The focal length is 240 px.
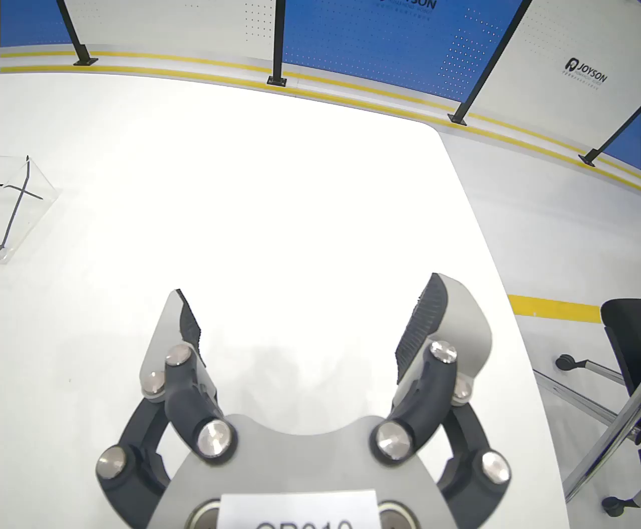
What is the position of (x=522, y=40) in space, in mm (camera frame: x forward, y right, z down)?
(1608, 1458, -1506)

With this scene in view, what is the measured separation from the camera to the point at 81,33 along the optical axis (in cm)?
111.7

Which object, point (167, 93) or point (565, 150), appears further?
point (565, 150)

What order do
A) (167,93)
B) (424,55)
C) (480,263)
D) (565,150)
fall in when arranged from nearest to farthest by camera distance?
(480,263)
(167,93)
(424,55)
(565,150)

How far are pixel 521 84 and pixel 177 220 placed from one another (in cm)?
270.6

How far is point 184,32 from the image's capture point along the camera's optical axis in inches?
47.08

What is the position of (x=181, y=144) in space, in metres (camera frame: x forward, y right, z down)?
(0.328, -0.187, -0.145)

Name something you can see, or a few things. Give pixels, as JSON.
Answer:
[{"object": "small clear sheet", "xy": [43, 202]}, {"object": "office chair", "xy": [623, 329]}]

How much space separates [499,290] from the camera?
0.890 ft

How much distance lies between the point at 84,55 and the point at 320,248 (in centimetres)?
179.3

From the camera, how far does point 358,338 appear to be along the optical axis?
0.212 m

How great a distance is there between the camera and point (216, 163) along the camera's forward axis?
0.316m

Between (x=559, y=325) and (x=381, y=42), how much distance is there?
1786 mm

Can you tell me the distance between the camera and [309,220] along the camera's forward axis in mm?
285

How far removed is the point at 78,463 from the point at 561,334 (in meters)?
1.557

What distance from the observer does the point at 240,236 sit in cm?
25.6

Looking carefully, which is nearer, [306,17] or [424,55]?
[306,17]

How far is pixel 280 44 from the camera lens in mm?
1290
